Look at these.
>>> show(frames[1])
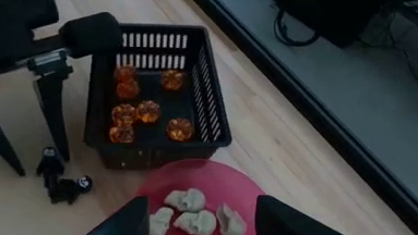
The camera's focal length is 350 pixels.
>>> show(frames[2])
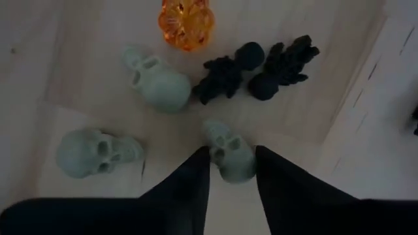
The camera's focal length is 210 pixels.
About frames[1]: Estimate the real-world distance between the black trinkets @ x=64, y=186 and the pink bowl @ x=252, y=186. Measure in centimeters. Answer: 15.1 centimetres
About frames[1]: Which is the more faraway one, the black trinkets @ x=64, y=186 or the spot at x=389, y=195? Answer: the spot at x=389, y=195
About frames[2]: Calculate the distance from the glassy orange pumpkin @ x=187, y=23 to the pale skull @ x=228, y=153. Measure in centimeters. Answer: 5.6 centimetres
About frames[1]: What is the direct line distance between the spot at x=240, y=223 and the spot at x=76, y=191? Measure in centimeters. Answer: 13.6 centimetres
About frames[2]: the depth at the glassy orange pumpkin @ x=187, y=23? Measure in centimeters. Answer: 8.5 centimetres
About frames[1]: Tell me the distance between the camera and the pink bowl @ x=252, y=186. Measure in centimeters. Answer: 29.0 centimetres
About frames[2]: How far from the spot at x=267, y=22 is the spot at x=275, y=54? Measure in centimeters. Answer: 1.6 centimetres
